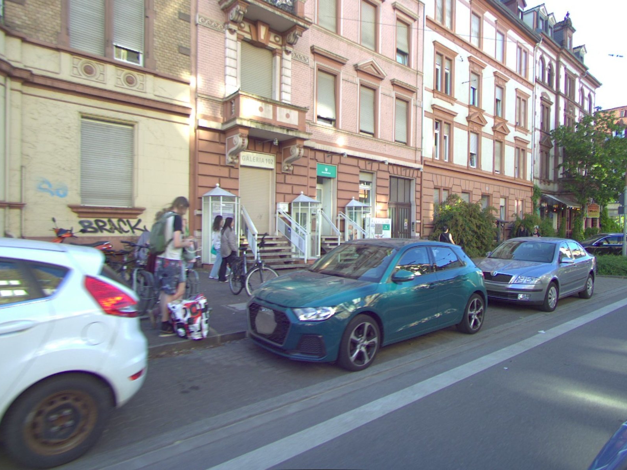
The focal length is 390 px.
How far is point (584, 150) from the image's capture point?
30.2 metres

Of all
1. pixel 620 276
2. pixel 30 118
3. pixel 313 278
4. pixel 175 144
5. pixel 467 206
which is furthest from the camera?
pixel 467 206

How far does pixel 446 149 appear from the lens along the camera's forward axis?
21665 millimetres

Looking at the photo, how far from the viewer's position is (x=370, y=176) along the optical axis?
17.5 m

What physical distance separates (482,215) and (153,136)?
16428 mm

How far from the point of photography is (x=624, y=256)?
1579 centimetres

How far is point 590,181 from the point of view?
29.3 meters

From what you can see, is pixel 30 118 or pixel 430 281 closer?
pixel 430 281

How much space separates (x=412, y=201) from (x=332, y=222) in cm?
561

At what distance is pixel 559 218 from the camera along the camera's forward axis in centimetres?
3129

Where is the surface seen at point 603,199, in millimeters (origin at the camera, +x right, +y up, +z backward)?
(24454, 2880, -32183)

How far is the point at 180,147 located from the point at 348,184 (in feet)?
23.4

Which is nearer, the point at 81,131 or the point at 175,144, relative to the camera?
the point at 81,131

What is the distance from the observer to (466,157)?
22.4m

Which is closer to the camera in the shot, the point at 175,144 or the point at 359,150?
the point at 175,144

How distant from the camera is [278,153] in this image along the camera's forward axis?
45.8 feet

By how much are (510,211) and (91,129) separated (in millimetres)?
24837

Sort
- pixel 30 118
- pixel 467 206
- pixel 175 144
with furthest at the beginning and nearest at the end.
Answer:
1. pixel 467 206
2. pixel 175 144
3. pixel 30 118

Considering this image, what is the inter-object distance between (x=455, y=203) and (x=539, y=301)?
1474 centimetres

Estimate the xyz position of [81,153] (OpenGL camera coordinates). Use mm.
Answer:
(-6085, 2056, -10358)

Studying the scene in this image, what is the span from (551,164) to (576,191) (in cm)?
292

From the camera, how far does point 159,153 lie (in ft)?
37.3

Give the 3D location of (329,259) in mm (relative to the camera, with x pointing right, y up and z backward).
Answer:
(235, -341, -5621)
